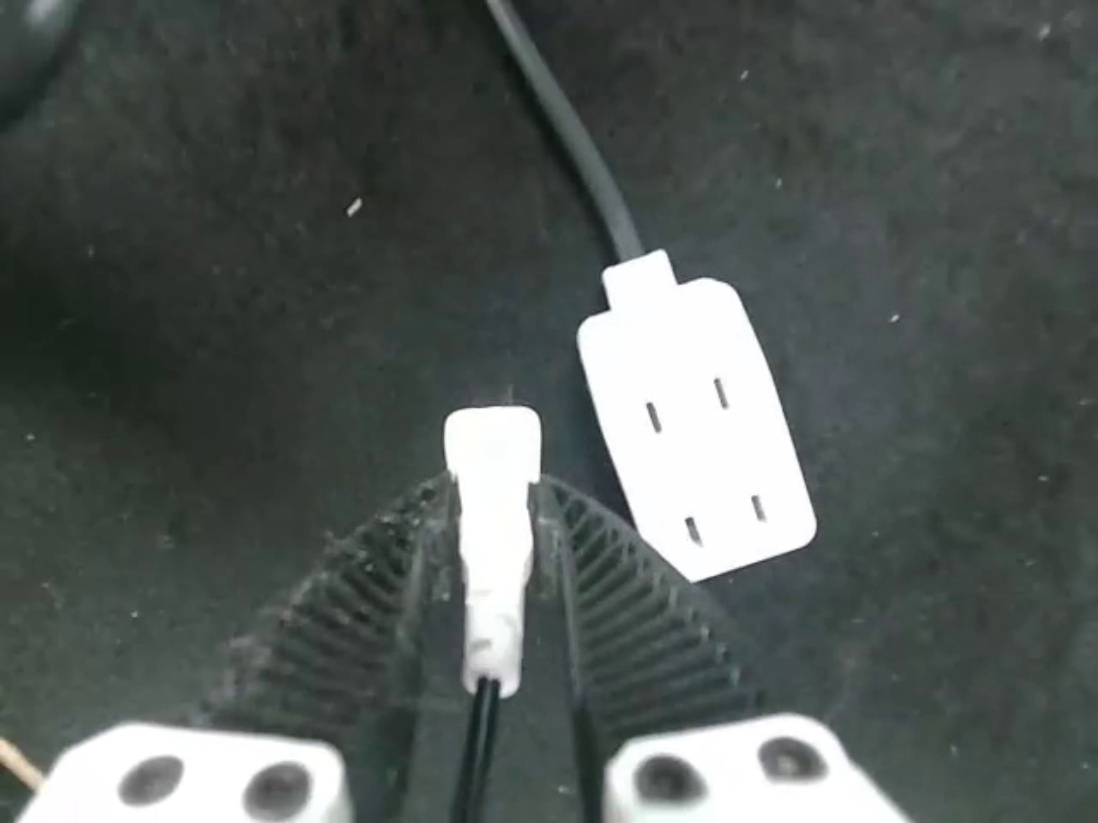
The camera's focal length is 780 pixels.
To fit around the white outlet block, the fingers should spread 3.0 centimetres.
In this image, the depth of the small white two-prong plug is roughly 12.8 centimetres.
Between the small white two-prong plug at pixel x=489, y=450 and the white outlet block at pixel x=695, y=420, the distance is 3.5 centimetres.
